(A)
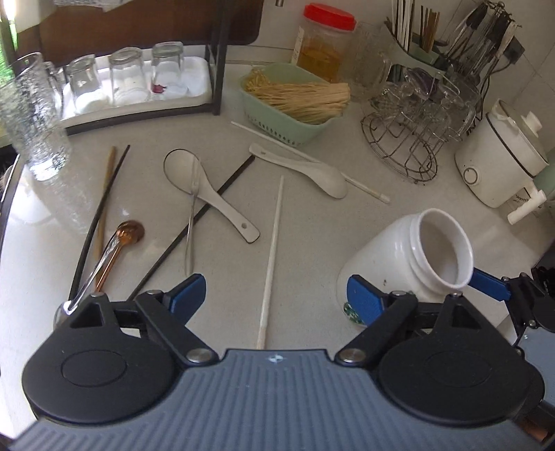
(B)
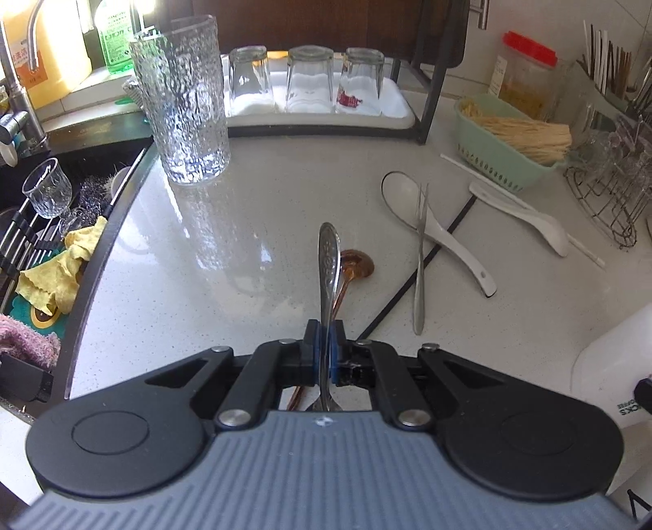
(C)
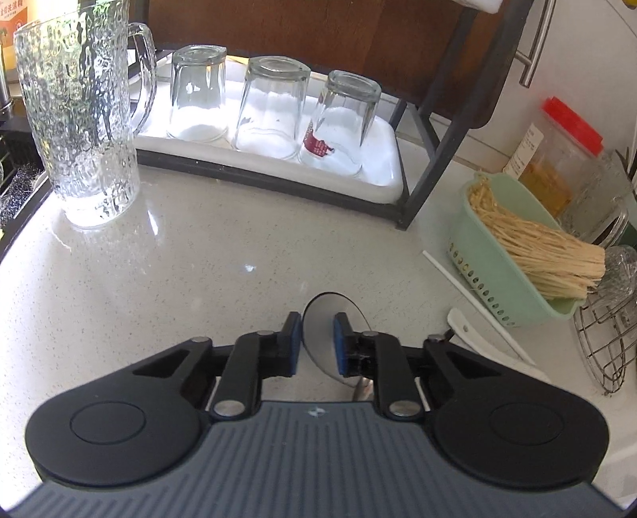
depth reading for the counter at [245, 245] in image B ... 25.0 cm
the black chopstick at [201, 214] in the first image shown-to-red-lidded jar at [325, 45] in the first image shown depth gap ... 9.5 cm
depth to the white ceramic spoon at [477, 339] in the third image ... 20.3 cm
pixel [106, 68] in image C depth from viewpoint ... 11.8 cm
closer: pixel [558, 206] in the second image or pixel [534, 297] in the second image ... pixel [534, 297] in the second image
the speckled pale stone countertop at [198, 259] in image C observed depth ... 19.3 cm
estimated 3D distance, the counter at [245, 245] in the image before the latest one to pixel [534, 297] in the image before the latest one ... 26.7 cm
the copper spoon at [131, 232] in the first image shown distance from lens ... 24.7 cm
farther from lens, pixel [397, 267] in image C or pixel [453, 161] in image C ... pixel [453, 161] in image C
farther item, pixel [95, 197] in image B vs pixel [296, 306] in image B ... pixel [95, 197] in image B
